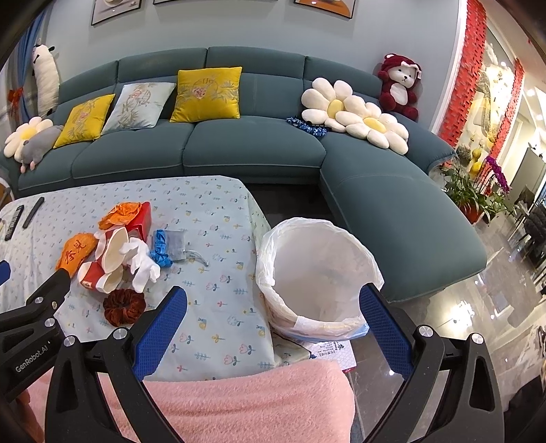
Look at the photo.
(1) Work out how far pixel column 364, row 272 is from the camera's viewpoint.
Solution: 438 mm.
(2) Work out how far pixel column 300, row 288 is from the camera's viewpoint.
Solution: 562 mm.
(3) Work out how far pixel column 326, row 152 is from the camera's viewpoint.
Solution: 1042 mm.
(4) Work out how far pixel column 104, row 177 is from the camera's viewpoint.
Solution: 823 mm.
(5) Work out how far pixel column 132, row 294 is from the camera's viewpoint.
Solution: 295 mm.
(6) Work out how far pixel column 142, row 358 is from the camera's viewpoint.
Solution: 59 mm.
